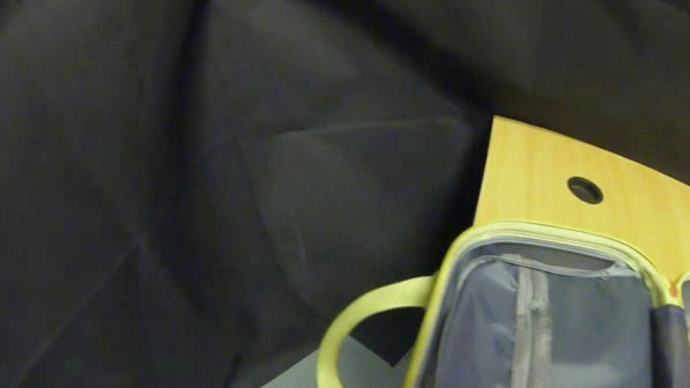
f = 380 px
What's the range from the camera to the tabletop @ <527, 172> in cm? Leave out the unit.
45.3

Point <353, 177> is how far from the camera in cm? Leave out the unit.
58.5

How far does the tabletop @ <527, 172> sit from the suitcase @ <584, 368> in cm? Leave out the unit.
31.3

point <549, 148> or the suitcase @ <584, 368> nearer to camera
suitcase @ <584, 368>

